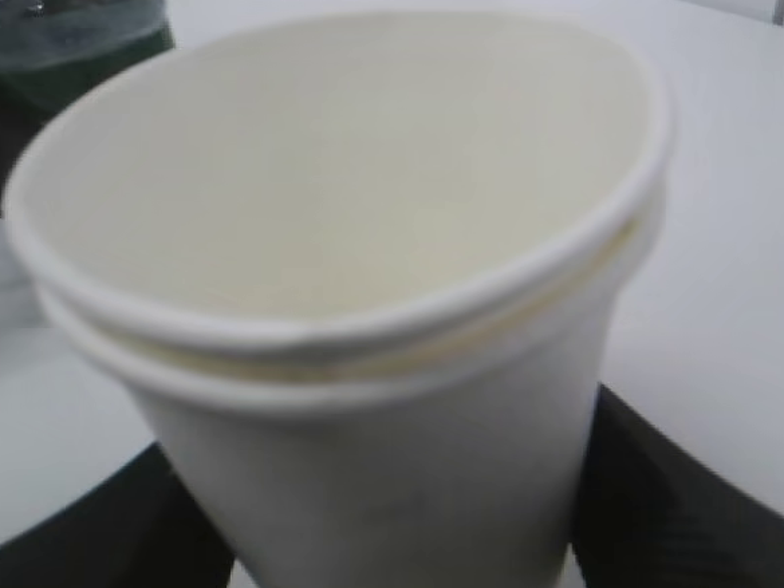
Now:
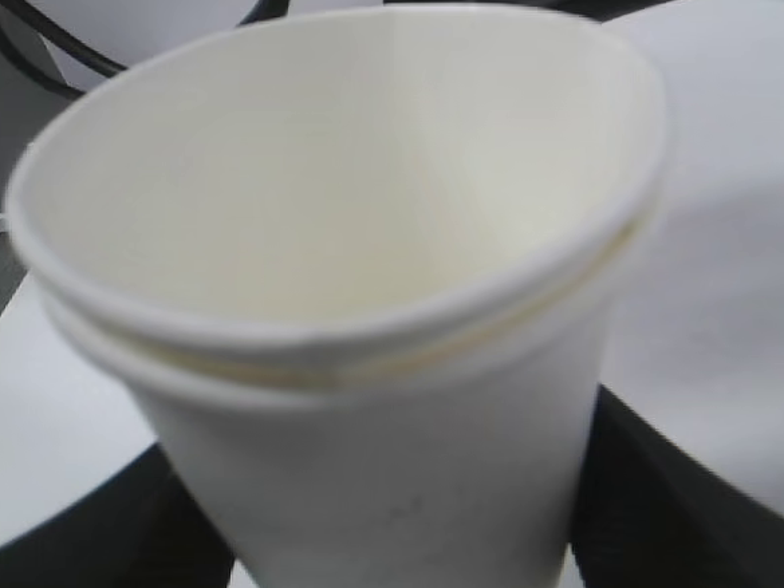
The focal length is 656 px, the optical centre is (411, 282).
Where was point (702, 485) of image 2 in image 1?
on the gripper
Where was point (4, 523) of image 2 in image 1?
out of view
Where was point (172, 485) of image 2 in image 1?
on the gripper
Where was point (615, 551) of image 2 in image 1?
on the gripper
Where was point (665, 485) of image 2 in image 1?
on the gripper
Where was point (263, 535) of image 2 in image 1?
on the gripper
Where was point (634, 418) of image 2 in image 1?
on the gripper
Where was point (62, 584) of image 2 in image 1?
on the gripper
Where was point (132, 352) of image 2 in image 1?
on the gripper
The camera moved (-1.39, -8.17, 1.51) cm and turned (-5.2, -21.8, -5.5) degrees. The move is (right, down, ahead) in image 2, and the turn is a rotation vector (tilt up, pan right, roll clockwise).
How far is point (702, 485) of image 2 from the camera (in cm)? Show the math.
Same point in image 1: it moves with the camera, so can't triangulate
Estimated depth ≈ 8.4 cm
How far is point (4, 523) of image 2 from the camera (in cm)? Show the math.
Same point in image 1: out of view, so can't triangulate
Estimated depth ≈ 24.7 cm
